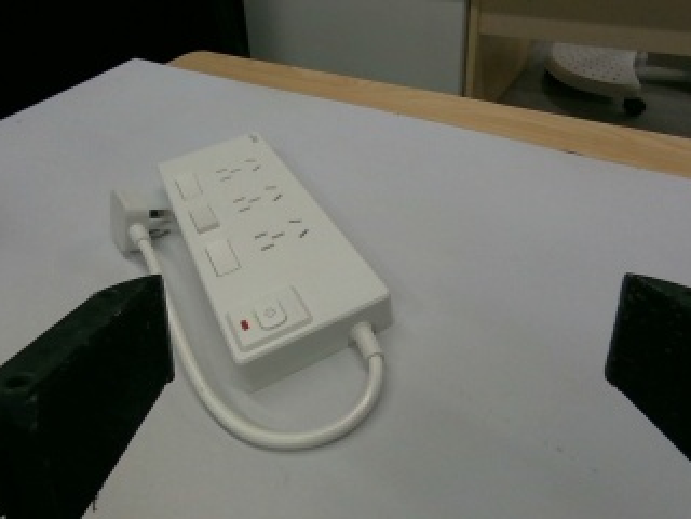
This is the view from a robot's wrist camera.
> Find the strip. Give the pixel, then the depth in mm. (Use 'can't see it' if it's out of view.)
(266, 254), 273 mm
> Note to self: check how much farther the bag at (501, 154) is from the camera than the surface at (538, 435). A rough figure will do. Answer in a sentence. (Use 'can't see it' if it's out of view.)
can't see it
